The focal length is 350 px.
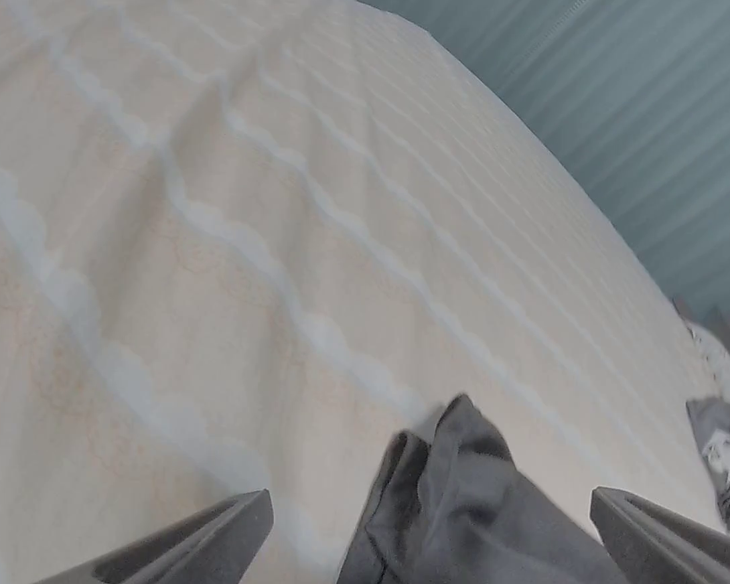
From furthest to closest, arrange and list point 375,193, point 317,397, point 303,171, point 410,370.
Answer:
1. point 375,193
2. point 303,171
3. point 410,370
4. point 317,397

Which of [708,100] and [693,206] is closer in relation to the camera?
[708,100]

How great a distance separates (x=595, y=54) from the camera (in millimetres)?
1021

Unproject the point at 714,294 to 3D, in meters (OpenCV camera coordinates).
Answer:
(1.736, -0.035, 1.206)

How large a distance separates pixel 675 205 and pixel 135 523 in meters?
1.80

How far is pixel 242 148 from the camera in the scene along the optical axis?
0.678ft

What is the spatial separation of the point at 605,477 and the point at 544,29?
5.045ft

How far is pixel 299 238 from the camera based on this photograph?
7.44 inches

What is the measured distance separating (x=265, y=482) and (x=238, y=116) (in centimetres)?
22.3

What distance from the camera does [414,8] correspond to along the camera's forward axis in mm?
1246

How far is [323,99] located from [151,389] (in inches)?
11.24

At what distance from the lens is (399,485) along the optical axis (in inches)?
5.28

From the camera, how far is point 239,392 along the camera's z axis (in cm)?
12.4

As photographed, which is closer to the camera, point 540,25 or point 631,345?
point 631,345

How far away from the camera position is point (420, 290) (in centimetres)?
22.3

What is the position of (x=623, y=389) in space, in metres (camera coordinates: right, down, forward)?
(0.308, 0.114, 0.334)

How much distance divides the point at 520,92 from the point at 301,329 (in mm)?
1517

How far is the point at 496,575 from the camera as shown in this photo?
116 mm

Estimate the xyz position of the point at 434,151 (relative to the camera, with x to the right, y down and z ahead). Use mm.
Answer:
(76, -163, 383)

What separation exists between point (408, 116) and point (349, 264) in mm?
287

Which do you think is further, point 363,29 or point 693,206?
point 693,206

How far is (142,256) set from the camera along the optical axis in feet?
0.45

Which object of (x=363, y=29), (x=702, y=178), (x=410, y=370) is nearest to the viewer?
(x=410, y=370)
